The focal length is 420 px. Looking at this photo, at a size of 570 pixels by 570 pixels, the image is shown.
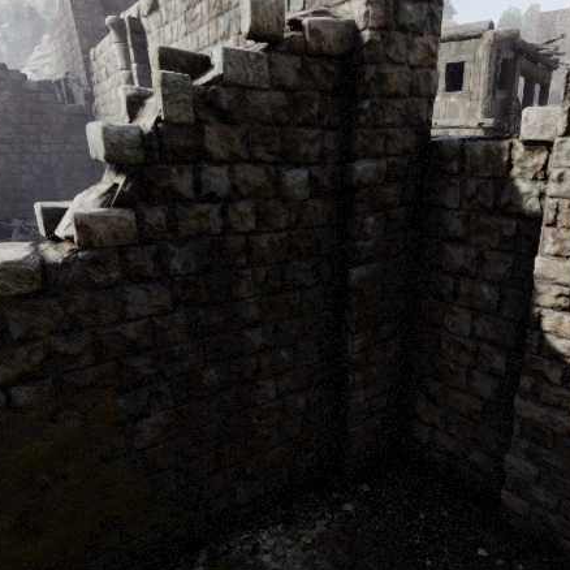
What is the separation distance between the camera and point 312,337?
6.19 m

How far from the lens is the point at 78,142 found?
70.6 feet

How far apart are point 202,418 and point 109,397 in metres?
1.24

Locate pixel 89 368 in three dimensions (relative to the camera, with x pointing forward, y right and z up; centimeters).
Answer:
(471, -206, -91)

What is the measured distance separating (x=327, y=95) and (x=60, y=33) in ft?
82.9

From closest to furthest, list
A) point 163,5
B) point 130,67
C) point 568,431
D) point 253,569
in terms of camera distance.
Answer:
point 568,431, point 253,569, point 163,5, point 130,67

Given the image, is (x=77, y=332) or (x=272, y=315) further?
(x=272, y=315)

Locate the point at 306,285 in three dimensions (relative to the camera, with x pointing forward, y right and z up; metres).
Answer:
(5.87, 0.33, -0.02)

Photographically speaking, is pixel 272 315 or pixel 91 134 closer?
pixel 91 134

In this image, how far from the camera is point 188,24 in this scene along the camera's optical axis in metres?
9.77

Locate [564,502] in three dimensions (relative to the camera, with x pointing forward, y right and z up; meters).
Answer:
(5.22, 3.86, -3.02)

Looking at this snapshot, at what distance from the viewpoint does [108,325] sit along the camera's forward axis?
15.5ft

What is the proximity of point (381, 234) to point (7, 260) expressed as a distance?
14.2ft

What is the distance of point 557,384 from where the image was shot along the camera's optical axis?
4.92 metres

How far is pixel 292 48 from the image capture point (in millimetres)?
4866

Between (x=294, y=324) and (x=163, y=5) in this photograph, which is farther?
(x=163, y=5)

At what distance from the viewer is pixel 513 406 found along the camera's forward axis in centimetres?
582

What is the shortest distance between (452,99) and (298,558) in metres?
14.7

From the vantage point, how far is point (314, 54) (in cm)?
494

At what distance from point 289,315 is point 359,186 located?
1995 millimetres

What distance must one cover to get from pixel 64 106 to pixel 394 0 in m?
20.1

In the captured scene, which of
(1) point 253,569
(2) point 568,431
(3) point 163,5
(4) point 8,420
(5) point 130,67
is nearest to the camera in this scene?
(4) point 8,420

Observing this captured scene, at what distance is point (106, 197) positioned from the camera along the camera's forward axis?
446cm
